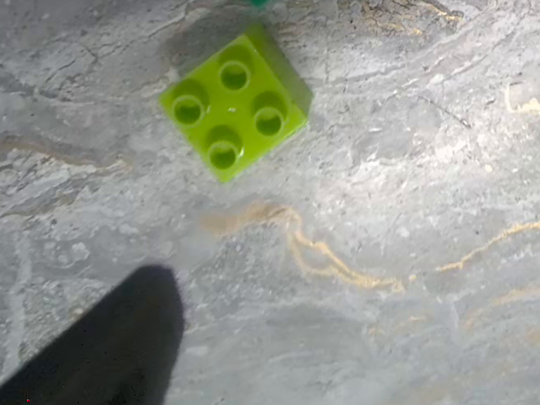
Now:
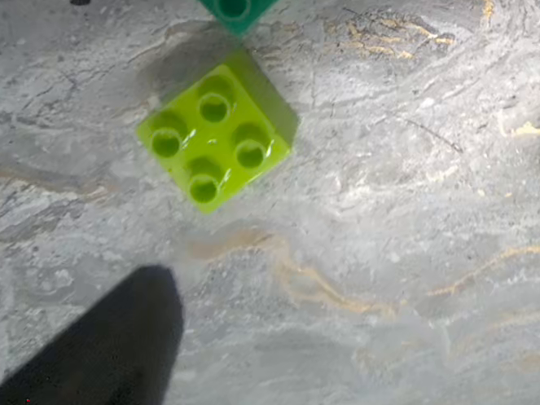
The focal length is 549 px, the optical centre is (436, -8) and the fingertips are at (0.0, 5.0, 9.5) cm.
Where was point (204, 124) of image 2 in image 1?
[224, 91]
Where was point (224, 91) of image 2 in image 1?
[244, 60]
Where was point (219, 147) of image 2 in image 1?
[238, 116]
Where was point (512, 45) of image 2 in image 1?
[519, 22]
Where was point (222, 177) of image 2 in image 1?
[240, 148]
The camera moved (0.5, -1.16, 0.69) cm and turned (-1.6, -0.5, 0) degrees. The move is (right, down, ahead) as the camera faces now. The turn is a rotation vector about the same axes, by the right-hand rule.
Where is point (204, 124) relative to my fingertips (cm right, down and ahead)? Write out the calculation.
Same point in image 1: (224, 91)
Lens distortion: small
With the camera's turn undone = (224, 91) rotated by (1.6, 0.5, 0) degrees = (230, 75)
Shift in y = 75 - 124 = -49 px
Pixels from centre = 75 - (-8) = 83 px
Depth = (focal length * move down - pixels from centre * move ahead) / shift = (549 * (-1.16) - 83 * 0.69) / (-49) = (-636.84 - 57.27) / (-49) = -694.11 / (-49) = 14.2 cm
Right of the camera ≈ -6.0 cm
Down from the camera ≈ 3.2 cm
Offset = (right, down, depth) - fingertips = (-6.0, 3.2, 14.2) - (0.0, 5.0, 9.5) = (-6.0, -1.8, 4.7) cm
Between the fingers? no
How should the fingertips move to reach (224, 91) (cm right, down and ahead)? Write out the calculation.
Same point in image 1: (244, 60)
Lens distortion: small
With the camera's turn undone = (244, 60) rotated by (1.6, 0.5, 0) degrees = (250, 44)
Shift in y = 44 - 91 = -47 px
Pixels from centre = 44 - (-8) = 52 px
Depth = (focal length * move down - pixels from centre * move ahead) / shift = (549 * (-1.16) - 52 * 0.69) / (-47) = (-636.84 - 35.88) / (-47) = -672.72 / (-47) = 14.3 cm
Right of the camera ≈ -5.5 cm
Down from the camera ≈ 2.4 cm
Offset = (right, down, depth) - fingertips = (-5.5, 2.4, 14.3) - (0.0, 5.0, 9.5) = (-5.5, -2.6, 4.8) cm
Between the fingers? no
